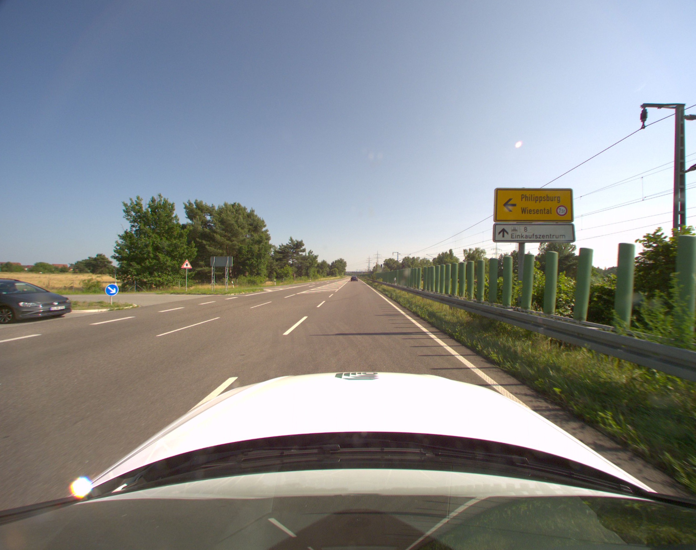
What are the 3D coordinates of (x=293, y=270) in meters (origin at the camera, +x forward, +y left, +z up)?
(65.28, 14.78, 0.72)

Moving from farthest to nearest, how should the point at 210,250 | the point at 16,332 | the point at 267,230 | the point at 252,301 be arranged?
the point at 267,230 > the point at 210,250 > the point at 252,301 > the point at 16,332

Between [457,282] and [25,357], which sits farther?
[457,282]

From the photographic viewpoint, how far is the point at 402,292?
18.8 metres

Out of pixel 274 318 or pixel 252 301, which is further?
pixel 252 301

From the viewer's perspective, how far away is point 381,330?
726 cm

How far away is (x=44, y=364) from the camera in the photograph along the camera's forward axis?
186 inches

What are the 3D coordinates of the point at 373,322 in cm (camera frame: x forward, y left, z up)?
(847, -66, -158)

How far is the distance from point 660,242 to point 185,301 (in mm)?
21055

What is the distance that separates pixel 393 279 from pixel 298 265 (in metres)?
50.6

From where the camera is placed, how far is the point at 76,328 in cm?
837

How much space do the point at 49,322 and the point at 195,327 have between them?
21.2ft

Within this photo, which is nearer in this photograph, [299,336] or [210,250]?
[299,336]

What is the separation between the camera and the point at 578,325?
12.7 ft

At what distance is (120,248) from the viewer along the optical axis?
29.1 meters

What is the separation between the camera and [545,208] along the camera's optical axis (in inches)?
271

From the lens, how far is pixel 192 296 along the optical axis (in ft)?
67.6

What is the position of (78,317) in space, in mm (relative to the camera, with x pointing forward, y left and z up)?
(10870, 11462, -1789)

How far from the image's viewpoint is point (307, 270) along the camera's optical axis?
260 ft

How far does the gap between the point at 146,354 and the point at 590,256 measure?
8.45 meters

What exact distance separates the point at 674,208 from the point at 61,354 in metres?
19.8

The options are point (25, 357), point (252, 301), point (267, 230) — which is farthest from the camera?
point (267, 230)

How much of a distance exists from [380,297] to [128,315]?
13457mm
